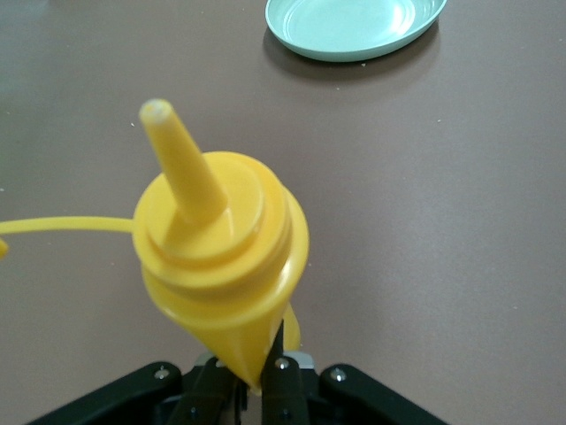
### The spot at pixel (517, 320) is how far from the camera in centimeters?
20.9

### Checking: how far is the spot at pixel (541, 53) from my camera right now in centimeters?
31.3

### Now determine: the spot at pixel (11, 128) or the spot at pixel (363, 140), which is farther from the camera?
spot at pixel (11, 128)

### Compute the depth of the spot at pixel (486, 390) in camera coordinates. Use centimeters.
19.4

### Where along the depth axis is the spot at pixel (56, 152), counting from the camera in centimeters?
37.8

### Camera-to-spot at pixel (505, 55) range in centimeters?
32.0

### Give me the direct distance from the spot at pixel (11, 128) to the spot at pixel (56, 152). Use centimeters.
9.9

